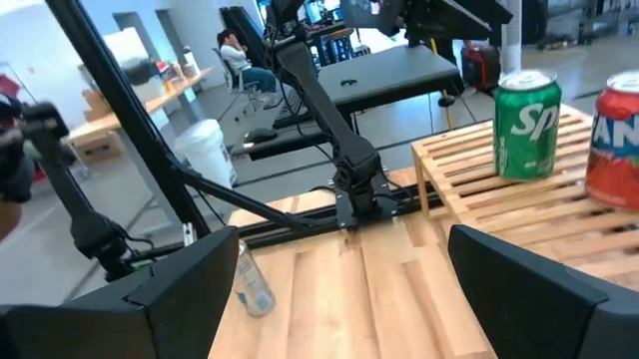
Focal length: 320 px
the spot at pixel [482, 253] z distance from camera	88 millimeters
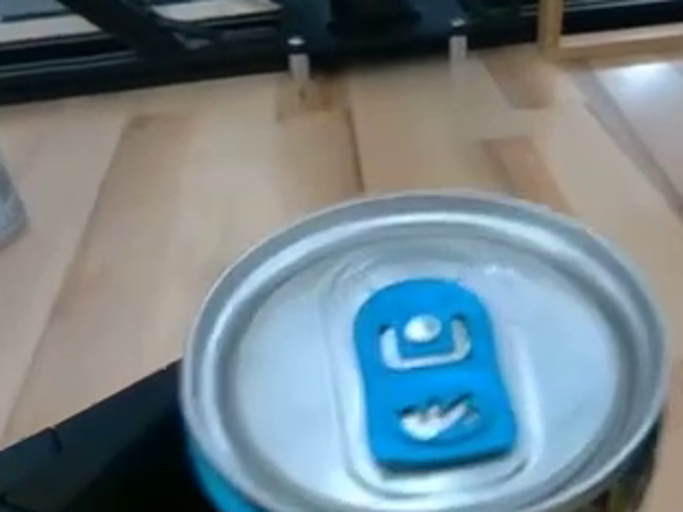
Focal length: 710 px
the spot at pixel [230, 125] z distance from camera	427 millimeters
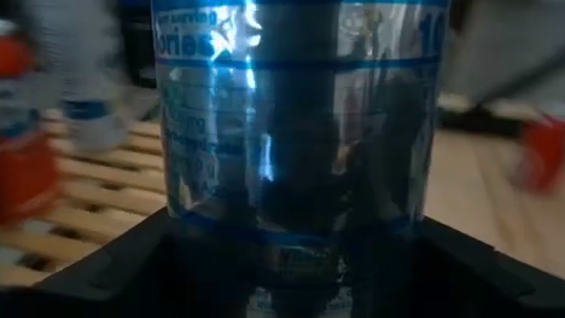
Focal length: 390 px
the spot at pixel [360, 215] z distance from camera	68 millimeters
